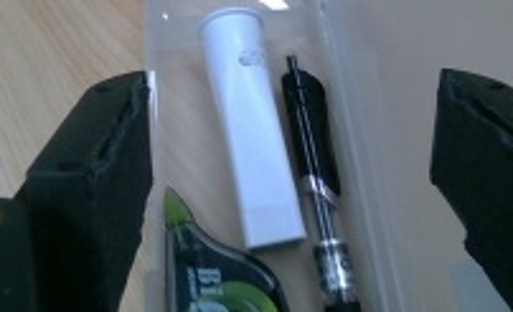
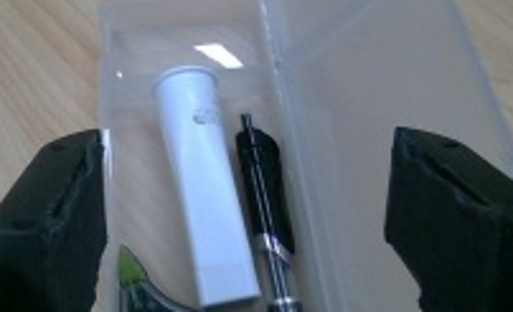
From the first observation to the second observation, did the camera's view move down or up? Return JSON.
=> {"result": "up"}
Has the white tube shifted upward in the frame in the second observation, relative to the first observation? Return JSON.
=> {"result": "no"}
